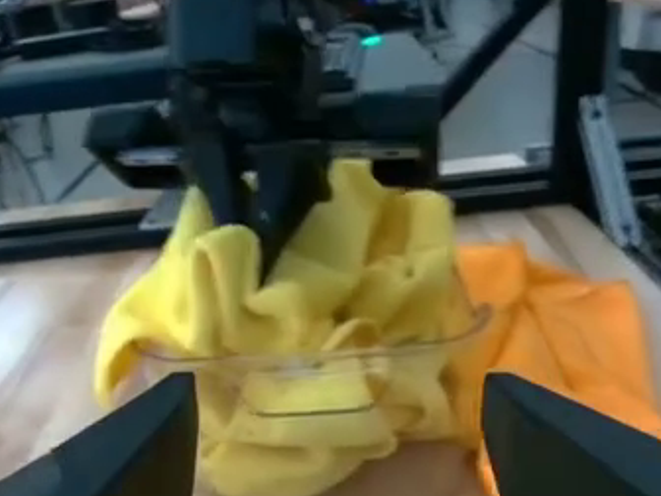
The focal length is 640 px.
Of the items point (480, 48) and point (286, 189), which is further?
point (480, 48)

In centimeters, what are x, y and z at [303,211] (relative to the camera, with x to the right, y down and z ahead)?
(-1.4, -1.8, 32.1)

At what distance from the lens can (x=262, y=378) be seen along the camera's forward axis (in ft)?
0.95

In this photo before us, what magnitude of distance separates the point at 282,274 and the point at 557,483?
232 millimetres

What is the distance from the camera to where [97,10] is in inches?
50.89

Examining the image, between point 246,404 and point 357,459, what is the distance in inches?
2.55

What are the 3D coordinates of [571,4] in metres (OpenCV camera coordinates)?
(0.211, -0.214, 0.590)

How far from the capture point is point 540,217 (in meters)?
0.65

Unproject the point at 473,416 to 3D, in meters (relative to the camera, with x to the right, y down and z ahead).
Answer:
(0.076, 0.091, 0.344)

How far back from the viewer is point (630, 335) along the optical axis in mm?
424

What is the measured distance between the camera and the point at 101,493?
0.203 feet

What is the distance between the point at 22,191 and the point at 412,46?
295.6 cm

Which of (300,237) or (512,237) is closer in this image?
(300,237)

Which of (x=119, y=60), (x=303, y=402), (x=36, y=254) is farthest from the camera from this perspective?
(x=119, y=60)

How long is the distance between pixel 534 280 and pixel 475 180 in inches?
8.90

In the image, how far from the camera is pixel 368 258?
338 millimetres

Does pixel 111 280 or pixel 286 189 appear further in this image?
pixel 111 280

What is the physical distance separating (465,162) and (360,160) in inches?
18.57

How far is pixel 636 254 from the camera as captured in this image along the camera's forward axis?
55.8cm

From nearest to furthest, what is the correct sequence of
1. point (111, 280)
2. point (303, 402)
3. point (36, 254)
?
point (303, 402)
point (111, 280)
point (36, 254)

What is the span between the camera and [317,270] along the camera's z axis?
0.32 m

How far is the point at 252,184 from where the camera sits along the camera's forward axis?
330mm

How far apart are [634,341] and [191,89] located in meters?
0.32
